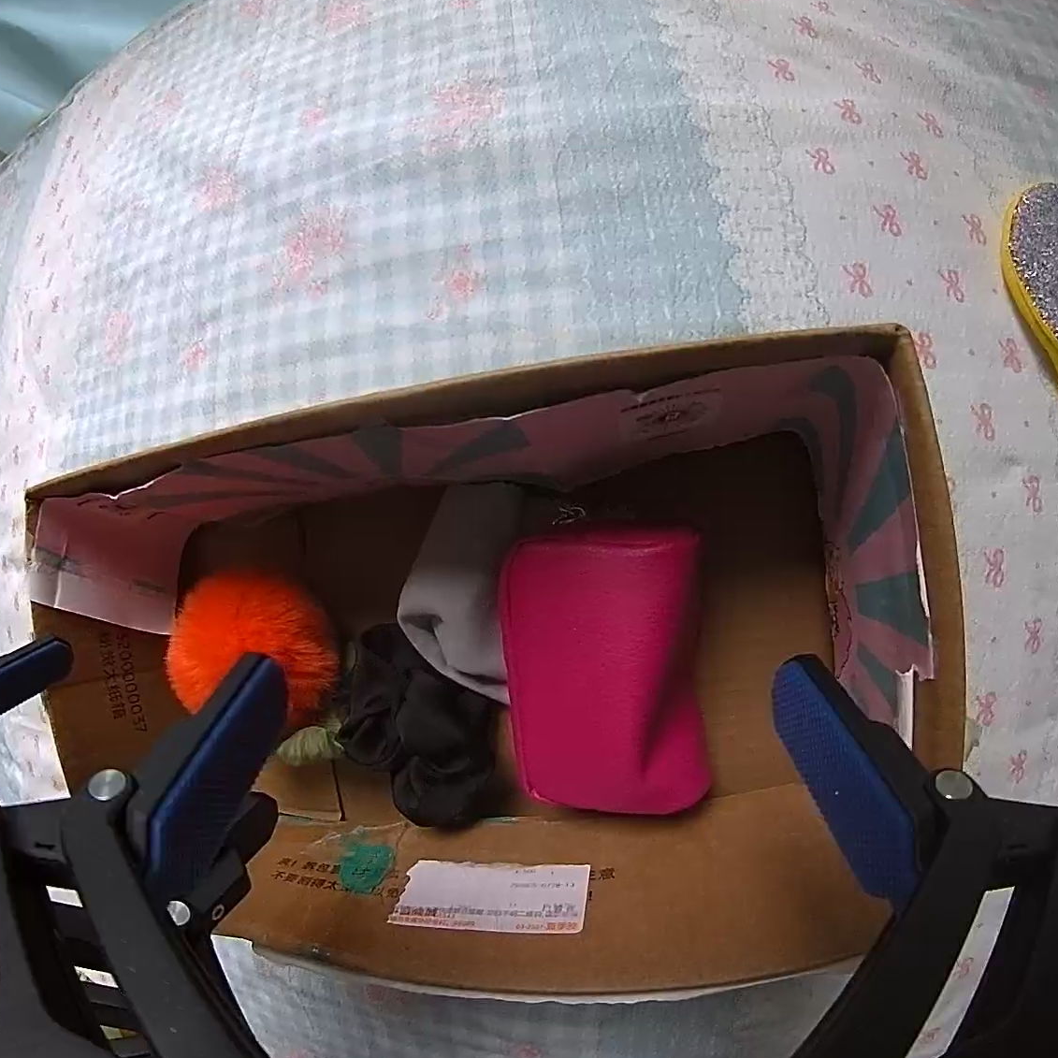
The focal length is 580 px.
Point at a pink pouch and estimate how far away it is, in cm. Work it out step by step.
Pixel: (595, 603)
Opposite edges: (507, 676), (691, 666)
Apparent span = sqrt((691 - 507)^2 + (676 - 666)^2) = 184 px
Actual span ≈ 6.0 cm
Depth = focal length * actual span / apparent span = 580 * 6.0 / 184 = 18.9 cm
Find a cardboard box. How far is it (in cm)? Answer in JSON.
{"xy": [735, 891], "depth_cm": 13.3}
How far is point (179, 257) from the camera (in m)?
0.28
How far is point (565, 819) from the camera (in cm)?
20.0
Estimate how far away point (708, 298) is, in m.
0.21
